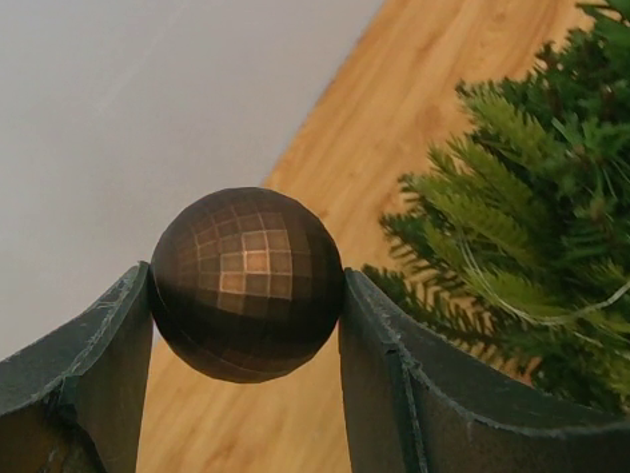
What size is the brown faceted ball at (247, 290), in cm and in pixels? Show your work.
True size ~ 4.5 cm
Opposite edges: (244, 189), (251, 381)
Apparent size = sqrt((251 - 244)**2 + (381 - 189)**2) = 192 px
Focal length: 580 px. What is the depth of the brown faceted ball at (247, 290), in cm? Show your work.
Distance = focal length * true size / apparent size = 580 * 4.5 / 192 = 13.6 cm
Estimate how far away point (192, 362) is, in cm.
13.1
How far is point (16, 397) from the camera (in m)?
0.071
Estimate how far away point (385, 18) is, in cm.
73.6
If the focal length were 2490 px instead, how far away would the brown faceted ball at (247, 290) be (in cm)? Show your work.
Distance = focal length * true size / apparent size = 2490 * 4.5 / 192 = 58.4 cm
